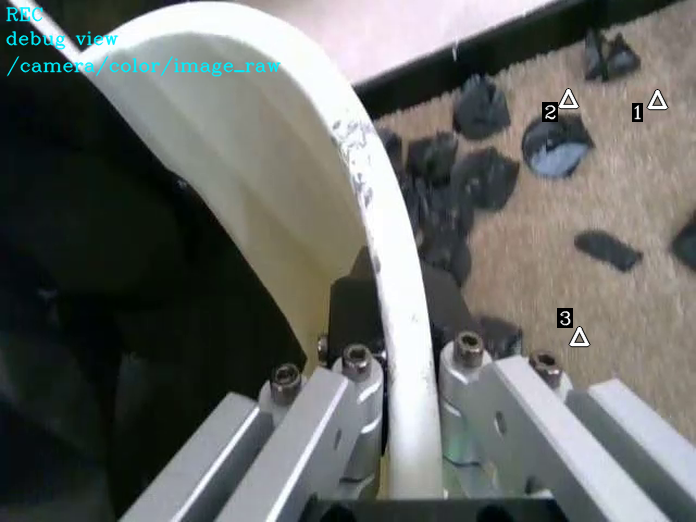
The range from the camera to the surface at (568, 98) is 41.1 cm.
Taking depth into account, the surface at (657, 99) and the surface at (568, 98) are 8.2 cm apart.
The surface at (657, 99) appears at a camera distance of 37.6 cm.
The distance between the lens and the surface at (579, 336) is 33.8 cm.
